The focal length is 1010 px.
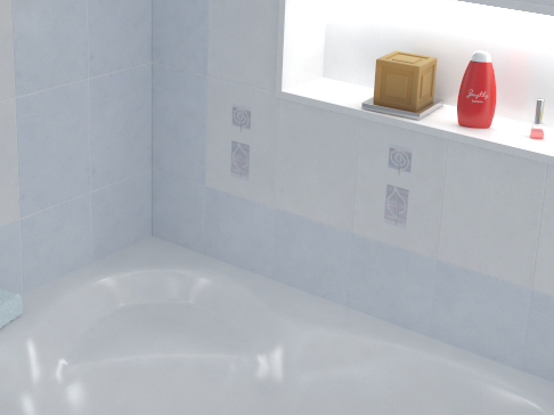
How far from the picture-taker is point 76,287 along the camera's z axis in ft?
9.28

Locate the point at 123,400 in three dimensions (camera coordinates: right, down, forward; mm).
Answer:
(-394, 494, 2664)

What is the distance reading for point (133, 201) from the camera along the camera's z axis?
3.04m

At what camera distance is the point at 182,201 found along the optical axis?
3.03 meters

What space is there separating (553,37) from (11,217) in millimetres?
1450

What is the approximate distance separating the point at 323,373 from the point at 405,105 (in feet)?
2.34

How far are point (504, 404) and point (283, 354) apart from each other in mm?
572

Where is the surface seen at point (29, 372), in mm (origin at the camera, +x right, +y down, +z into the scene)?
(-610, 402, 2545)

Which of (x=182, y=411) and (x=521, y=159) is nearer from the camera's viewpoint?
(x=521, y=159)

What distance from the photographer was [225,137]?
9.38 ft

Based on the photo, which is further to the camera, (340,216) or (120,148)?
(120,148)

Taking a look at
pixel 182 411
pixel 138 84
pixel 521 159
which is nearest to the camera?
pixel 521 159

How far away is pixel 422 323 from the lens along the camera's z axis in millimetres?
2639

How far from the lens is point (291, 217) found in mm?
2799

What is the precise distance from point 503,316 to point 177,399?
0.87 metres

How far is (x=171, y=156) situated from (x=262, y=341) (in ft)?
2.13

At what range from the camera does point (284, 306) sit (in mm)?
2764

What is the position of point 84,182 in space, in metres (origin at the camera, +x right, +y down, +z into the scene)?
(-0.54, -0.07, 2.85)

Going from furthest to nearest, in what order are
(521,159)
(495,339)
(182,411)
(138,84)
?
(138,84)
(182,411)
(495,339)
(521,159)

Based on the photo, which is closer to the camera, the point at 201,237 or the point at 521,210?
the point at 521,210

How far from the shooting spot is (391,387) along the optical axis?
2.58m

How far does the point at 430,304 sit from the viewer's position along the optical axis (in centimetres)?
261

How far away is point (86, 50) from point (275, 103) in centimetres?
53
